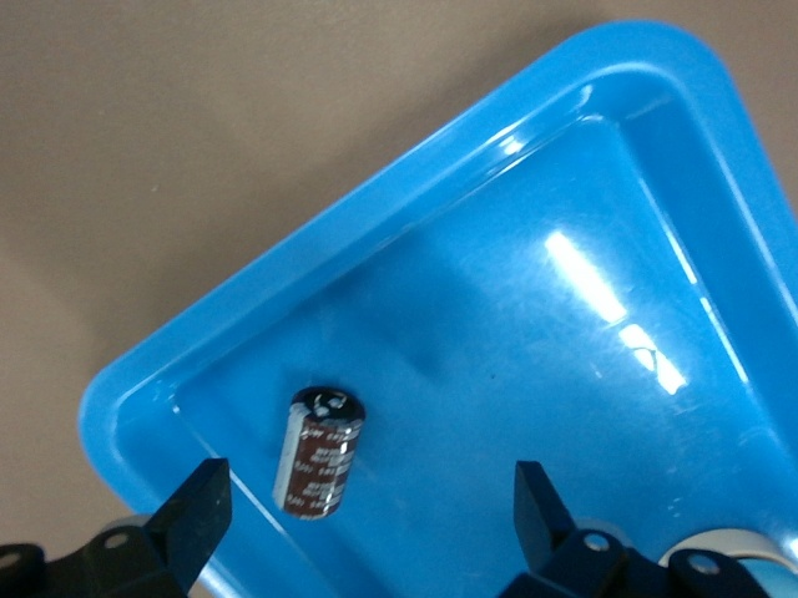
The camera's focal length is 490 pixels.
1. For the tray located at 557,287, what's the left/right correction for the gripper?
right 2.8 in
2. tool tip to the dark brown cylindrical electrolytic capacitor located at 326,416, in tool frame
left 0.8 in, up 0.7 in, forward 0.9 in
3. How far must you still advance to be level with the tray located at 557,287?
1.2 in
4. In the wrist-mounted camera's frame, is an up or a down shift needed to point at the tray located at 557,287?
up
